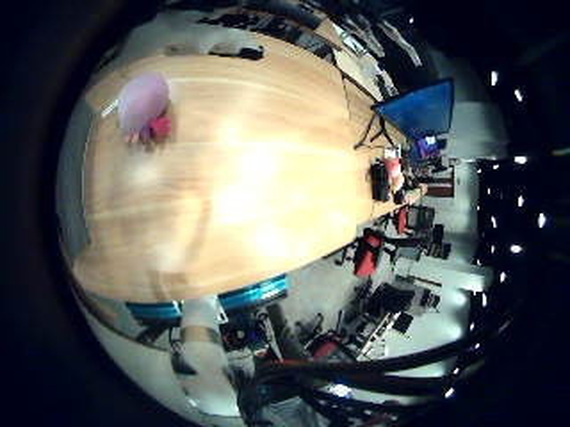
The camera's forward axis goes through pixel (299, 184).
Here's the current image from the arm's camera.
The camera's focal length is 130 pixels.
pixel x=346, y=287 distance from pixel x=271, y=177 = 2233 millimeters
camera range to pixel x=373, y=303 = 1700 millimeters
point-to-point distance pixel x=378, y=276–pixel x=362, y=102 = 3264 millimeters
true distance pixel x=373, y=303 to pixel x=285, y=246 = 2587 millimeters
